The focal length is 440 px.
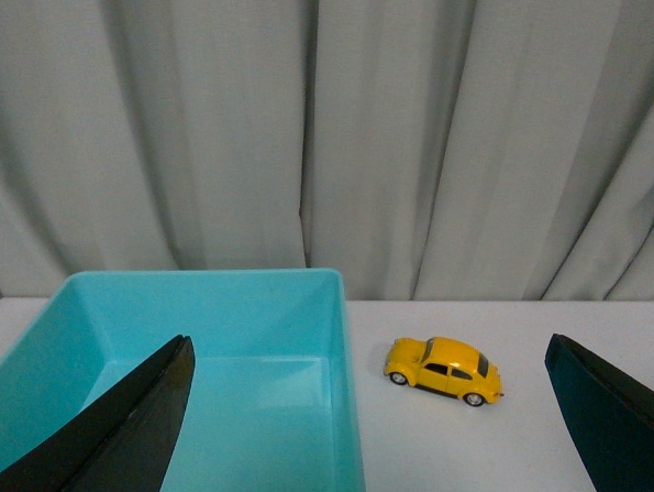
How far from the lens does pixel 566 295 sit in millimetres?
523

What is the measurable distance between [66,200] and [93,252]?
67 mm

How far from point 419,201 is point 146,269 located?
0.306m

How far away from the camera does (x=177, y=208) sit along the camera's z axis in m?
0.458

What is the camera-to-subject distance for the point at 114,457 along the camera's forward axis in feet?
0.226

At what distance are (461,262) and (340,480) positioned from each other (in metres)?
0.265

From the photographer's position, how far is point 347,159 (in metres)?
0.415

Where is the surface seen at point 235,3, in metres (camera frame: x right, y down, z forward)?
(-0.070, -0.184, 0.332)

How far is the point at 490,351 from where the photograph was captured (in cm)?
45.4

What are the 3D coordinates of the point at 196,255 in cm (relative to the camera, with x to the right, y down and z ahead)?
(-14.6, 1.1, 48.9)

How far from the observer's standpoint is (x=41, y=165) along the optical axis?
426 millimetres

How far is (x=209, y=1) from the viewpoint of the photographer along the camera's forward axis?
33.2 cm

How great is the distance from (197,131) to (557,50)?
0.311 meters

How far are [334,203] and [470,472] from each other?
26.6 centimetres

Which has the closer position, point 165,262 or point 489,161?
point 489,161

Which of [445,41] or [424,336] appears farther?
[424,336]

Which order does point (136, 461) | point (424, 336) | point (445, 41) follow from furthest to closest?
point (424, 336) → point (445, 41) → point (136, 461)

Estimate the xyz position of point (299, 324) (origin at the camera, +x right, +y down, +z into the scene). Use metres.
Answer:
(-0.026, 0.074, 0.419)

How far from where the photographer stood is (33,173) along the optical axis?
1.414ft

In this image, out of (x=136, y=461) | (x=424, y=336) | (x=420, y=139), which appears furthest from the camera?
(x=424, y=336)

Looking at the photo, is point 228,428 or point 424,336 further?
point 424,336

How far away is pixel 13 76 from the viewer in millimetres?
376

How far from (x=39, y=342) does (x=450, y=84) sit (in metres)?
0.403
